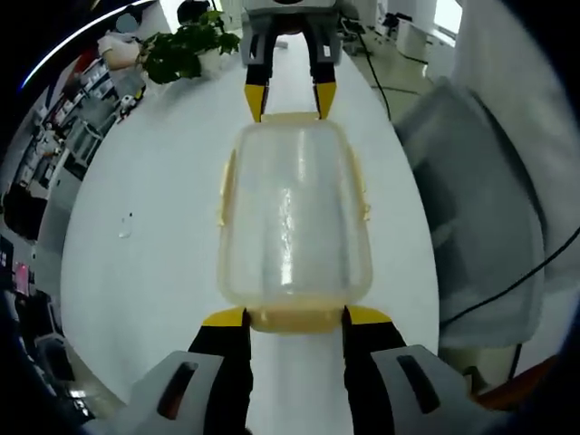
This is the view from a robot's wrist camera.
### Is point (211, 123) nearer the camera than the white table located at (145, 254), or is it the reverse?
The white table located at (145, 254) is nearer the lens.

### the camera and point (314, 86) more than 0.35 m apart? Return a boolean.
false

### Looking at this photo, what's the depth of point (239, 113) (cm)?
39.4 cm.

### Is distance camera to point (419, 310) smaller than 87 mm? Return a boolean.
false

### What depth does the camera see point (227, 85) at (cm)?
Somewhere near 46.7 cm.

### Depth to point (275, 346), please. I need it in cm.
Approximately 21.6 cm.

